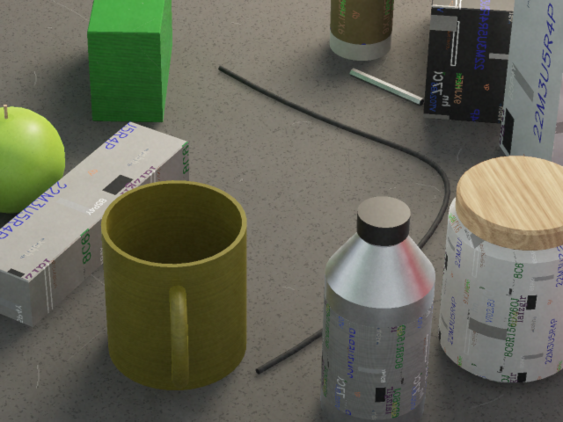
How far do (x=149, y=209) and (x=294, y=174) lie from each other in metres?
0.196

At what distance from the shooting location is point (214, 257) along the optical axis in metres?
1.005

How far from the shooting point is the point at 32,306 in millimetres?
1092

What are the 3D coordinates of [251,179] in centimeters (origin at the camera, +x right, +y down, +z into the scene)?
(-2.2, -2.3, 123.8)

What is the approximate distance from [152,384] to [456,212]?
21.6cm

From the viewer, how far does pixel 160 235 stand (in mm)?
1087

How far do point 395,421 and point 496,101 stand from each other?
0.356 metres

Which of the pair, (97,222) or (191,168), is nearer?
(97,222)

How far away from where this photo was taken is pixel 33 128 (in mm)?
1170

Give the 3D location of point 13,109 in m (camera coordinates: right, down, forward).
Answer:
(-0.186, -0.071, 1.184)

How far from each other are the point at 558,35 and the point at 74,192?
1.122 feet

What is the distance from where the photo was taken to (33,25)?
141.4 centimetres

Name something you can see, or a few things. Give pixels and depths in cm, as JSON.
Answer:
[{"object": "mug", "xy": [175, 302], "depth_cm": 99.1}]

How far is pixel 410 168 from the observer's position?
4.109 feet

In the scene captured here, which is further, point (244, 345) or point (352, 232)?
point (352, 232)

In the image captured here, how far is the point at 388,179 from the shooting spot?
124.0 centimetres

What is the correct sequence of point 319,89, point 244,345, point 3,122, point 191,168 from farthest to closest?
point 319,89 > point 191,168 > point 3,122 > point 244,345

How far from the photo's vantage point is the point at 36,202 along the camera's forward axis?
114.6 centimetres
